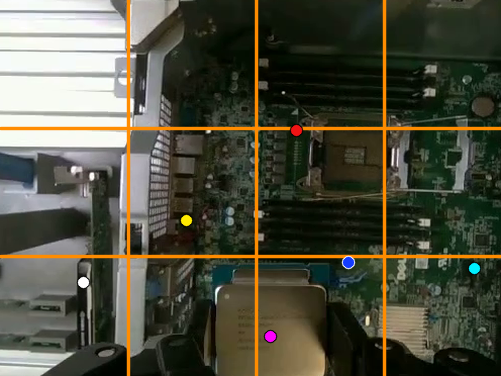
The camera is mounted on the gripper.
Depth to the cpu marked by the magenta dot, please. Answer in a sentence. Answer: It's roughly 13 cm from the lens.
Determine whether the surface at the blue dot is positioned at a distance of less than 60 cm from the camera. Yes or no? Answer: Yes.
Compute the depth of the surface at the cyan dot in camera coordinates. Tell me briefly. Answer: Depth: 37 cm.
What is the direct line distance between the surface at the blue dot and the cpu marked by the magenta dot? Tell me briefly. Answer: 26 cm
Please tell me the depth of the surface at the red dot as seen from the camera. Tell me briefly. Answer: Maybe 38 cm.
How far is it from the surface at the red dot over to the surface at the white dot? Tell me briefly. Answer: Around 23 cm.
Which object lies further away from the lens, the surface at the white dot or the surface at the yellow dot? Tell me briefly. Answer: Looks like the surface at the yellow dot.
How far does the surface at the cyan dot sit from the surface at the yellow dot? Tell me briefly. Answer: Somewhere around 27 cm.
